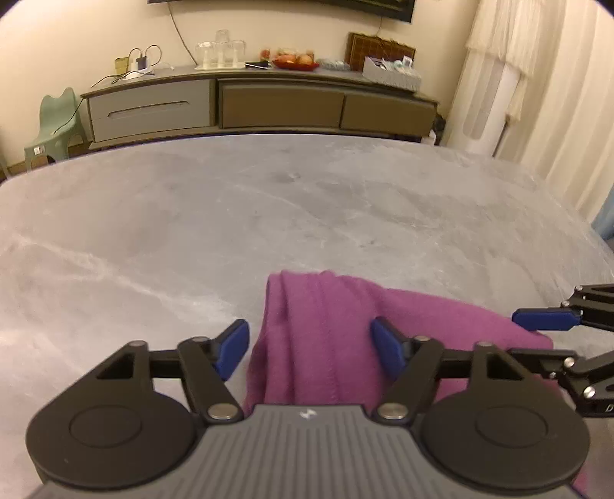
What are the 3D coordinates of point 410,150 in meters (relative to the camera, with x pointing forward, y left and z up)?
(0.469, -0.181, 0.200)

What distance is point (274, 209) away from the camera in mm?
286

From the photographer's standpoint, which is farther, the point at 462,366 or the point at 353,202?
the point at 353,202

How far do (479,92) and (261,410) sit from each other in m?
1.884

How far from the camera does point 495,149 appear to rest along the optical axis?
1.539 metres

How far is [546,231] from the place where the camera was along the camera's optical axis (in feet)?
1.194

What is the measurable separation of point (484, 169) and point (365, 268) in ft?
1.440

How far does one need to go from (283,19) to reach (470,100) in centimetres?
116.3

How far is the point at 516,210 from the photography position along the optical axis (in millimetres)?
389

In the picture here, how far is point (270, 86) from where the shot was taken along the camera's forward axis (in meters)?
1.072

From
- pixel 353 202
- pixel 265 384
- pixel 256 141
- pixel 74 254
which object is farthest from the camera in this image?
pixel 256 141

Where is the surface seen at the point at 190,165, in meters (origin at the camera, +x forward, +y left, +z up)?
(0.332, 0.152, 0.123)

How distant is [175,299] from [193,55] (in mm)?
1516

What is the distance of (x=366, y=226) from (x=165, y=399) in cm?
25.5

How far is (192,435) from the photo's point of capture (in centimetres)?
5.2

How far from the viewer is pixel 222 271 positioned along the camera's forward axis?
0.218 m

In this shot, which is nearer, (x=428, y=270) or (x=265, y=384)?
(x=265, y=384)

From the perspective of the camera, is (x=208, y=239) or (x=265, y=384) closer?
(x=265, y=384)

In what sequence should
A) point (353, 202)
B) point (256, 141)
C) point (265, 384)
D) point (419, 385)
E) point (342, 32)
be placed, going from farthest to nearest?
point (342, 32) > point (256, 141) > point (353, 202) > point (265, 384) > point (419, 385)

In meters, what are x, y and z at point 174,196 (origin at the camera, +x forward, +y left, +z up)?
(0.281, 0.145, 0.070)

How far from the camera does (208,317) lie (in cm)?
18.8

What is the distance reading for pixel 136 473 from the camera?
0.039 meters

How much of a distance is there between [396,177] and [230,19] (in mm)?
1391
